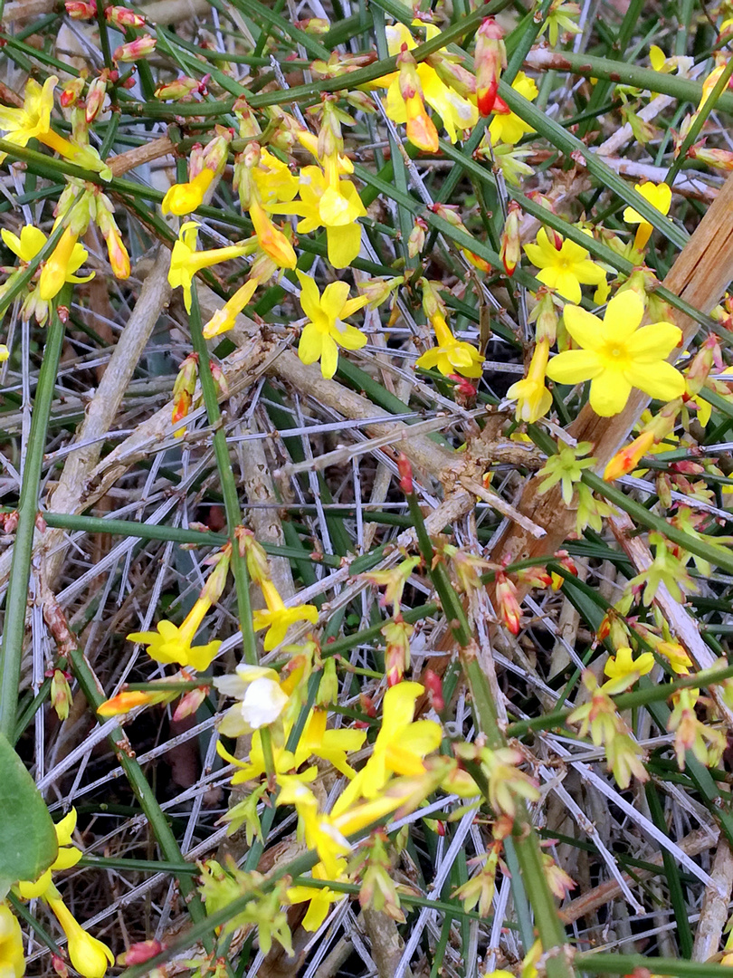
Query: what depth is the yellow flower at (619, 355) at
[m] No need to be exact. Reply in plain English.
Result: The depth of the yellow flower at (619, 355) is 0.25 m.
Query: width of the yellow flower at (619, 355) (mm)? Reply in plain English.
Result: The width across the yellow flower at (619, 355) works out to 24 mm.
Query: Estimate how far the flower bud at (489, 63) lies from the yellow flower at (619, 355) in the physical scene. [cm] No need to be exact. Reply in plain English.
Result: The direct distance between the yellow flower at (619, 355) and the flower bud at (489, 63) works out to 6 cm.
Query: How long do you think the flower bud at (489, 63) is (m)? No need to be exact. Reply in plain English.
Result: The maximum extent of the flower bud at (489, 63) is roughly 0.02 m.
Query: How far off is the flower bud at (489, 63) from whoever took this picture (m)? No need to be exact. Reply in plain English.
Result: Along the camera's viewing axis, the flower bud at (489, 63) is 0.24 m out.
